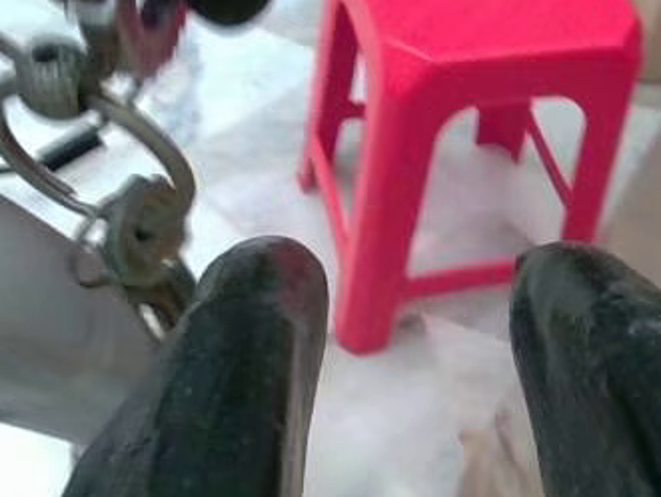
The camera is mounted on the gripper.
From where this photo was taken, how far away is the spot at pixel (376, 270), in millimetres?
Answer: Approx. 868 mm
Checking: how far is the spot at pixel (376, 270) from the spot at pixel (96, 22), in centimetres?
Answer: Approx. 76 cm
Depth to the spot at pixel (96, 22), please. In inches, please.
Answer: Approx. 4 in
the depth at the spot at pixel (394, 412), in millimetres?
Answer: Approx. 961 mm
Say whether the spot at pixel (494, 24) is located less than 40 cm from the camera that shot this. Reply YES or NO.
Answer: NO
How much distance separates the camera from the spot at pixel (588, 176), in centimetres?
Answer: Approx. 82 cm
